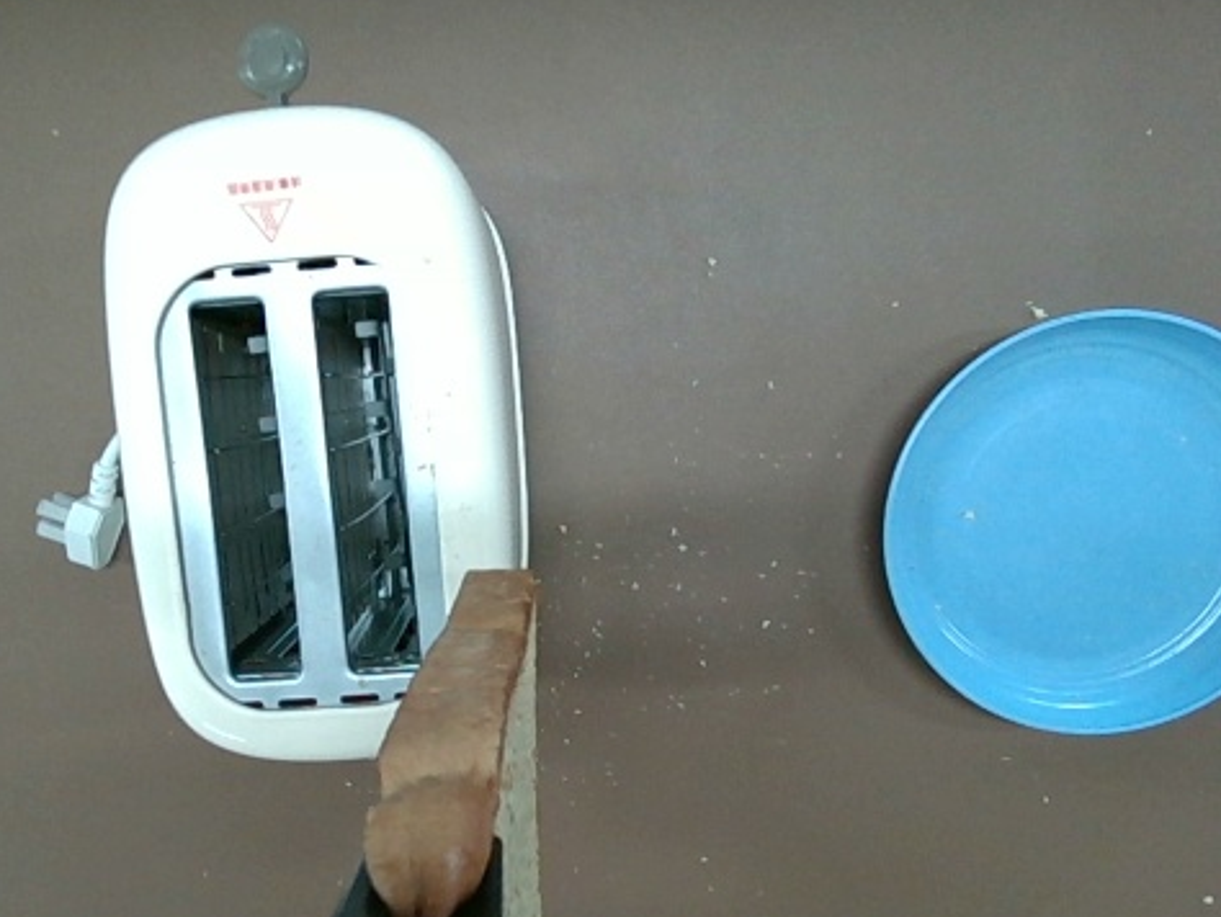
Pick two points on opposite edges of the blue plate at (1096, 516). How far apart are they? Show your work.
Physical span ≈ 19.8 cm
Edges: (1094, 312), (1094, 732)
Span in the image = 732 − 312 = 420 px
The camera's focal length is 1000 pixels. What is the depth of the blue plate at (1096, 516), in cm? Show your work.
Distance = focal length × physical span ÷ span in the image = 1000 × 19.8 ÷ 420 = 47.1 cm
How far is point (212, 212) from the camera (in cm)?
31.7
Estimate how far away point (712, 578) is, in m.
0.491
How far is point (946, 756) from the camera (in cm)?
49.9
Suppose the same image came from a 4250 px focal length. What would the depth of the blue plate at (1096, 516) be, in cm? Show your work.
Distance = focal length × physical span ÷ span in the image = 4250 × 19.8 ÷ 420 = 200.4 cm
